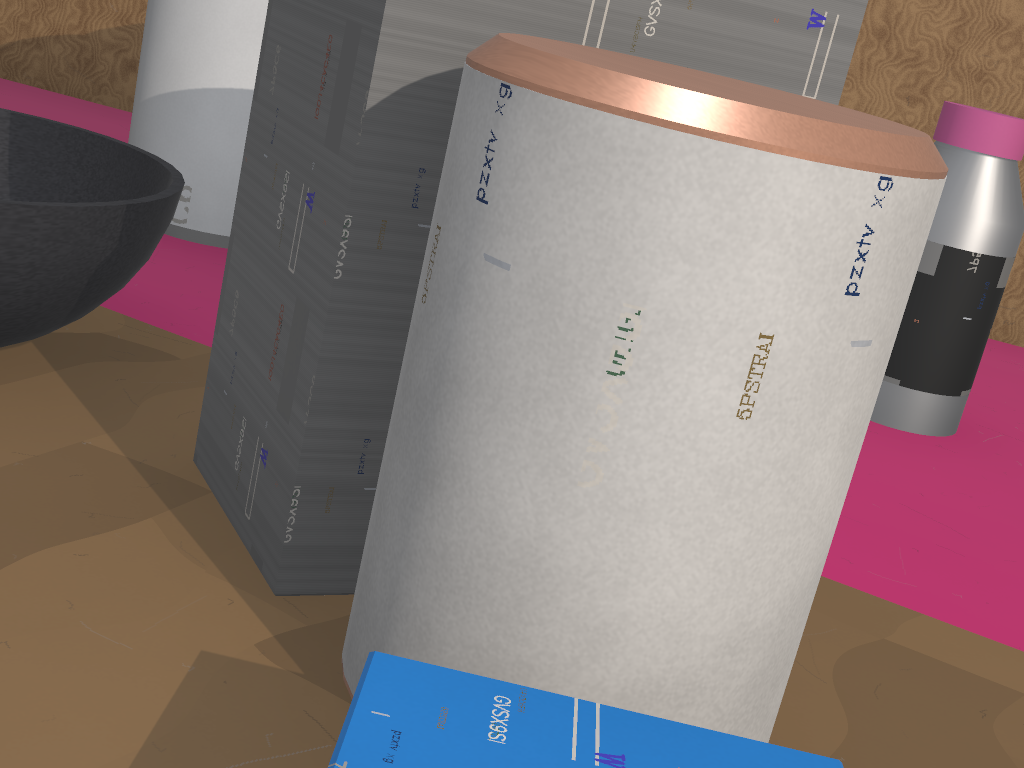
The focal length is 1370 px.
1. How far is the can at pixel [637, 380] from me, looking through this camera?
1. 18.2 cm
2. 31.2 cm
1.
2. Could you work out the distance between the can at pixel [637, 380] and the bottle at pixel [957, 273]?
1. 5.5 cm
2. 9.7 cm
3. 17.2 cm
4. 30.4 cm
4.
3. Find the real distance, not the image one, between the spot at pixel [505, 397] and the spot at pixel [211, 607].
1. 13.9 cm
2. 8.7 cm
2.
